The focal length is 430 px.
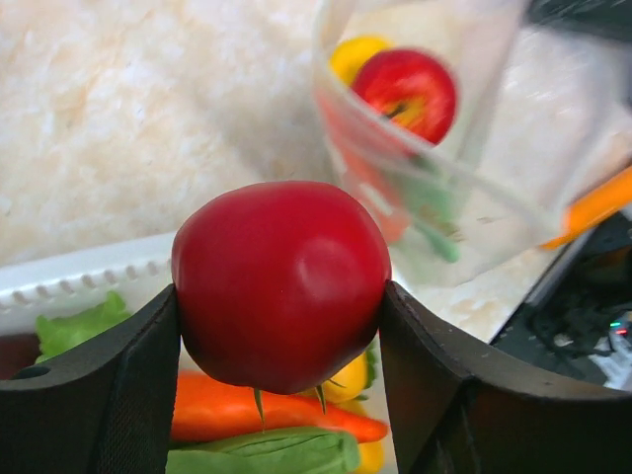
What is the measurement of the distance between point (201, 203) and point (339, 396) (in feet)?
0.72

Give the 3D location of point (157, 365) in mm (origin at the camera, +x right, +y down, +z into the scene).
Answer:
(-39, 32, 103)

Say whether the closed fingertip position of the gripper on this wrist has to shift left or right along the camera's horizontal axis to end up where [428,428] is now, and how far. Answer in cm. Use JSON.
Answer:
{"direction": "right", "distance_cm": 3.5}

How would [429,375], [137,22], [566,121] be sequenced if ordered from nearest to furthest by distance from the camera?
[429,375] → [137,22] → [566,121]

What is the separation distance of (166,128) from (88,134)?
0.07 meters

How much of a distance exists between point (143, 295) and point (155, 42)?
0.30 metres

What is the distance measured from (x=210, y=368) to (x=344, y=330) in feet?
0.14

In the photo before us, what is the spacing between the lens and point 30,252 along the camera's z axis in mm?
353

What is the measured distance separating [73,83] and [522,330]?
518mm

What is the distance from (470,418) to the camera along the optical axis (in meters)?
0.07

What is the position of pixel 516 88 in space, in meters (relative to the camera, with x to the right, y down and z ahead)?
(0.250, -0.186, 0.550)

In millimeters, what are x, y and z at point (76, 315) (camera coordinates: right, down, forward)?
(-143, 47, 244)

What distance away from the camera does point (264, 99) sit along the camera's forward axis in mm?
452

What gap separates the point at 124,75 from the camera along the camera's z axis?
418 millimetres

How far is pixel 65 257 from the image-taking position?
0.22m

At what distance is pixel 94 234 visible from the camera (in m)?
0.37

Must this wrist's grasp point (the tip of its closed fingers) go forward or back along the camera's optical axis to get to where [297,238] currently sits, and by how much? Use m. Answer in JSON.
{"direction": "back", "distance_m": 0.029}

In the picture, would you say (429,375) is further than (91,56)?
No

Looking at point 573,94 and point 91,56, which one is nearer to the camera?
point 91,56

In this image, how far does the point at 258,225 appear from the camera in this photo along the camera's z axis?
0.401ft

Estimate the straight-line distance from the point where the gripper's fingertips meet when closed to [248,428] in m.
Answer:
0.15

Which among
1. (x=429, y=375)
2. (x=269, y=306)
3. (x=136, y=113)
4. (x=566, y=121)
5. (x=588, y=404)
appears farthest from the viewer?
(x=566, y=121)

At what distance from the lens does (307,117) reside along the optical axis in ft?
1.51

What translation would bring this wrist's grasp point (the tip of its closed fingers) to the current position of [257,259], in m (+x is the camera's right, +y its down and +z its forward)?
(-0.005, -0.013, -0.032)

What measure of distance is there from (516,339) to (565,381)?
0.42 meters

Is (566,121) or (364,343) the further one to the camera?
(566,121)

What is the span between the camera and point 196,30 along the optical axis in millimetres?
454
